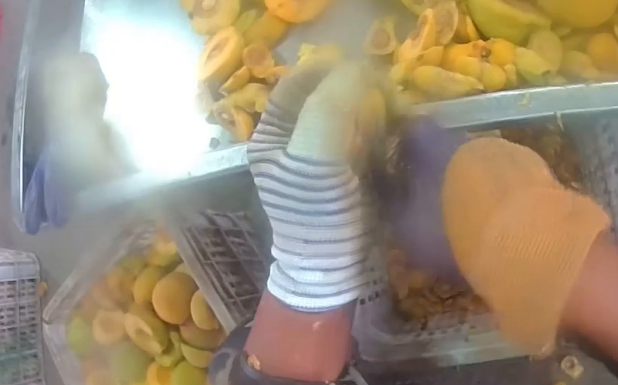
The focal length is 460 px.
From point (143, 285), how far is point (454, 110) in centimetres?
50.8

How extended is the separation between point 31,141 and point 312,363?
0.411 m

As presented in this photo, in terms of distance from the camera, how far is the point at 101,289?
65.8 centimetres

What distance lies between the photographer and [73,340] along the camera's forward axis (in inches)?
27.19

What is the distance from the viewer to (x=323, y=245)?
0.232 metres

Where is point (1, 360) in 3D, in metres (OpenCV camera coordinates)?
(-0.786, 0.376, 0.912)

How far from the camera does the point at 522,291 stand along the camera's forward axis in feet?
0.610

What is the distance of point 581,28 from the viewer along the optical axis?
27.3 cm

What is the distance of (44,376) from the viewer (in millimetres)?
1066

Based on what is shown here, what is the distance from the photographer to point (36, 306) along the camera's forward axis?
1.055 meters

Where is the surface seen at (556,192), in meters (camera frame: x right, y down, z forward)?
(0.119, -0.003, 0.201)

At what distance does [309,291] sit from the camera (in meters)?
0.238

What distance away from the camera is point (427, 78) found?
29.3 cm

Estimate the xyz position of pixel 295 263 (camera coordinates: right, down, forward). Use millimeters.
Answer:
(-7, 36, 236)
